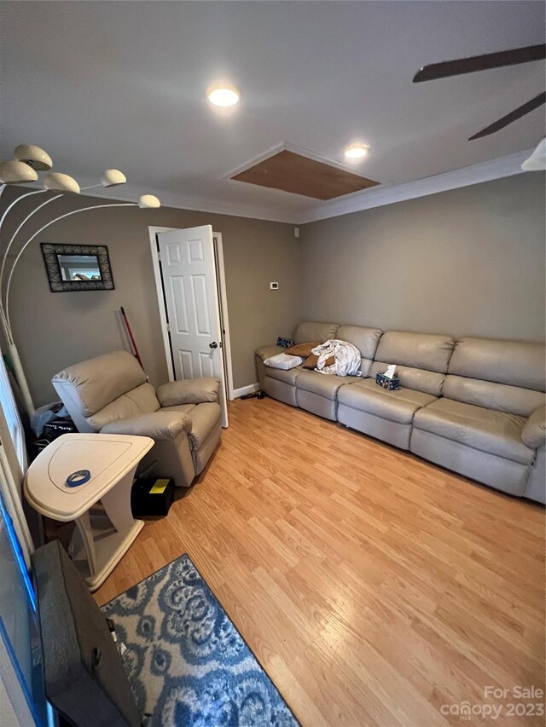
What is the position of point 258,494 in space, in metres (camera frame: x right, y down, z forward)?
(-0.11, 1.00, 2.17)

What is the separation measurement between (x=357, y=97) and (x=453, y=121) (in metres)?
0.72

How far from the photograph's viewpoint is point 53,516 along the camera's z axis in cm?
123

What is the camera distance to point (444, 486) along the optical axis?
2191 millimetres

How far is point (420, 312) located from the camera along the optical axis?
10.3 feet

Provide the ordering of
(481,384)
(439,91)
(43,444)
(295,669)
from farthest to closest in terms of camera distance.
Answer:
1. (481,384)
2. (43,444)
3. (439,91)
4. (295,669)

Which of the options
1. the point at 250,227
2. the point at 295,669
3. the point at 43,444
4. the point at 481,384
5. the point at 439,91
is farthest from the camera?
the point at 250,227

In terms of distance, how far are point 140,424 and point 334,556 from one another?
1.48m

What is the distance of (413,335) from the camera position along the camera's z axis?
3.08 m

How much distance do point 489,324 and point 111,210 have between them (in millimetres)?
3727

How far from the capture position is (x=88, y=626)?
86 cm

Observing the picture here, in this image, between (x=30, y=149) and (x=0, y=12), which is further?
(x=30, y=149)

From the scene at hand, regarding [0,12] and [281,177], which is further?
[281,177]

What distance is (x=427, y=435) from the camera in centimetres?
239

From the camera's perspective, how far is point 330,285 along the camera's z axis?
13.2 ft

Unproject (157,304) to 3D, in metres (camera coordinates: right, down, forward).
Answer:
(-1.28, -0.65, 3.15)

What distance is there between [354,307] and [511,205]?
5.75ft

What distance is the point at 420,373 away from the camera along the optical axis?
9.57 feet

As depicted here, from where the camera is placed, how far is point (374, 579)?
60.7 inches

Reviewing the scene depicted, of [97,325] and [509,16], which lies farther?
[97,325]

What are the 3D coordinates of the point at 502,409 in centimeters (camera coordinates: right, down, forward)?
(190, 38, 236)

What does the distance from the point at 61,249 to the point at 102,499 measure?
83.2 inches

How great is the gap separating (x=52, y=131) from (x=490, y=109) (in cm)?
256
